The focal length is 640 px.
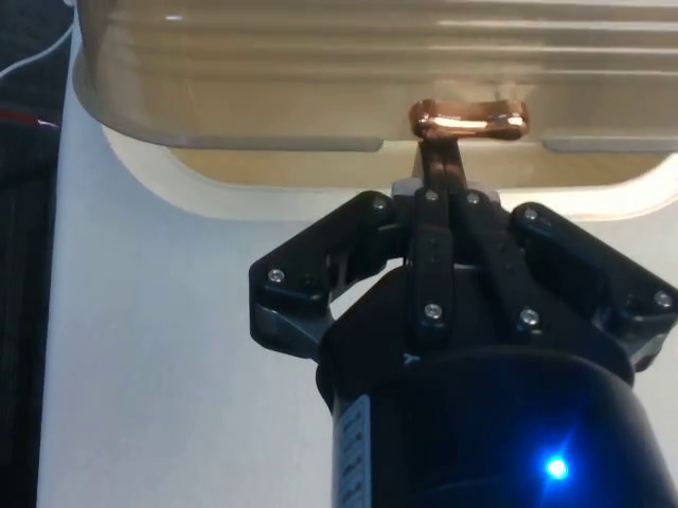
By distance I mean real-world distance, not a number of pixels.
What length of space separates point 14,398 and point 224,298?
94.3 cm

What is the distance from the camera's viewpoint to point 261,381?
54.6 cm

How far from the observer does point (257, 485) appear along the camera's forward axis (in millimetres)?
577

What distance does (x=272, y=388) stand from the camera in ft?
1.80

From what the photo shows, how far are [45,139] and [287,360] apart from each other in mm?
959

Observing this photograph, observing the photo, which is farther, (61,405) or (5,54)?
(5,54)

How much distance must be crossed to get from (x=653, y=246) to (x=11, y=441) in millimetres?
1234

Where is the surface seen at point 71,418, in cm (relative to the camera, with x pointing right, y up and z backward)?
(-23.0, -13.1, -55.6)

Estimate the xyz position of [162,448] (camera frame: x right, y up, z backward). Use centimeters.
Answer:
(-15.5, -16.0, -56.5)

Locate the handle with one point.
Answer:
(466, 119)

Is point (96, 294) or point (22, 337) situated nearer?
point (96, 294)

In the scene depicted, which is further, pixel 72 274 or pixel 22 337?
pixel 22 337

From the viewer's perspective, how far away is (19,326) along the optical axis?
3.995ft

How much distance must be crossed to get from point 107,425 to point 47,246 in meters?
0.71

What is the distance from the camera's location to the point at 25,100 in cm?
125.0

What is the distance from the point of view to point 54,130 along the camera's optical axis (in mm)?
1264

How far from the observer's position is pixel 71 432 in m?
0.56

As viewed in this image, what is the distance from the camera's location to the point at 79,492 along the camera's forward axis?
57.8 centimetres
